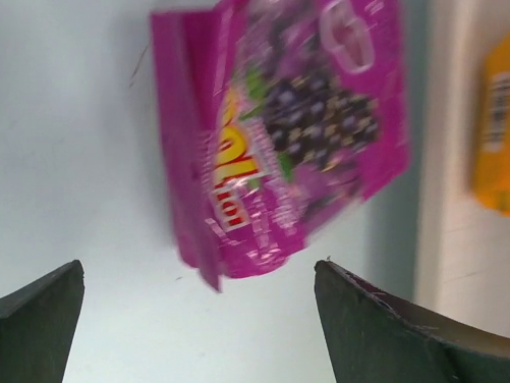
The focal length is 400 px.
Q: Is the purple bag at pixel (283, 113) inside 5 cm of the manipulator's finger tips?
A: No
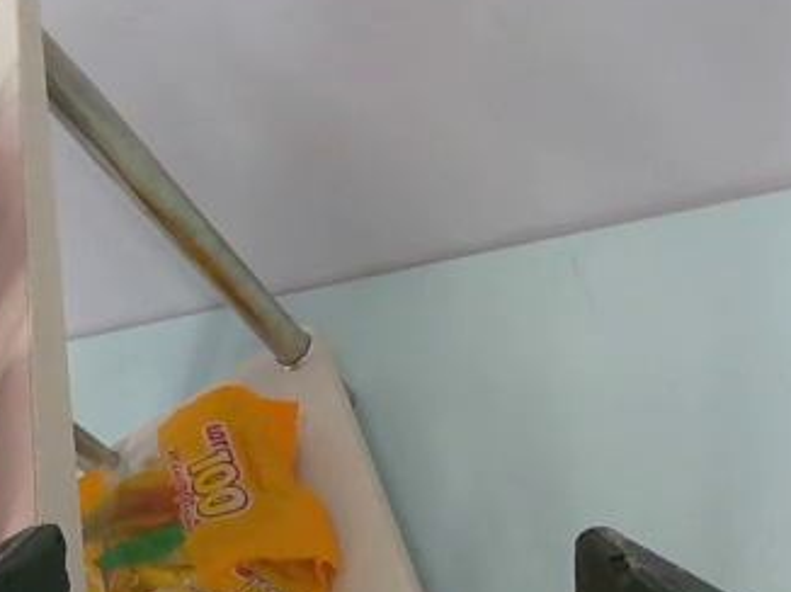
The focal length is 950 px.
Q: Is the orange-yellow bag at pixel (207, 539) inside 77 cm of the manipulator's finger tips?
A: Yes
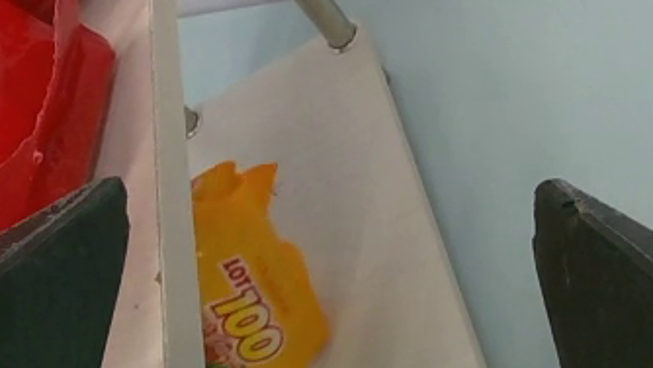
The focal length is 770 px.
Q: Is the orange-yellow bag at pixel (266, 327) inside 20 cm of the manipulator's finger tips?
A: No
